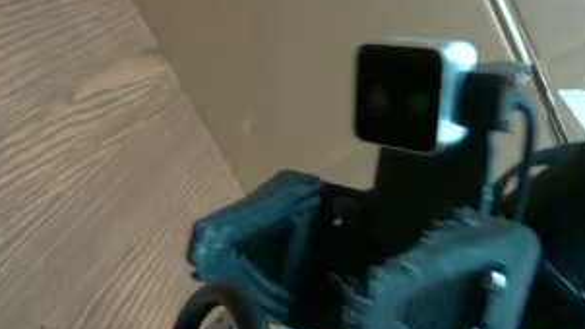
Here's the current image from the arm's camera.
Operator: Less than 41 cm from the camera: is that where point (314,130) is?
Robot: No
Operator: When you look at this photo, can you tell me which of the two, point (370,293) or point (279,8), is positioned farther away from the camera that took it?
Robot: Point (279,8)
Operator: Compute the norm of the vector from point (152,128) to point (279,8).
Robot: 23.6 cm
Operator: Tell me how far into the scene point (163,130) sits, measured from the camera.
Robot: 82.6 cm
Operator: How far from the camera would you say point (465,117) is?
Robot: 25.5 cm
